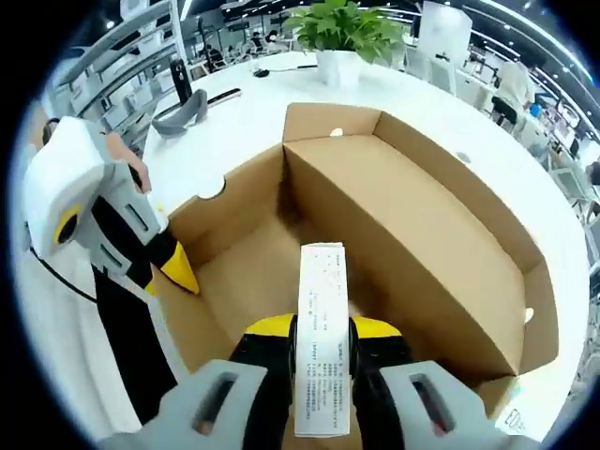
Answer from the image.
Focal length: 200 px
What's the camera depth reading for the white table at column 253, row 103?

45.0cm.

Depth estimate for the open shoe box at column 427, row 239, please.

12.4cm.

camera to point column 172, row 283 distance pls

12.9cm.

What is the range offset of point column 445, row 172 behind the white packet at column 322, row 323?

9.8cm.

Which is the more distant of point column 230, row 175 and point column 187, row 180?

Point column 187, row 180.

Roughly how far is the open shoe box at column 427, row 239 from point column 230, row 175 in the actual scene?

16.3cm.

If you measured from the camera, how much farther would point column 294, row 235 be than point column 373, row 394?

17.3cm.

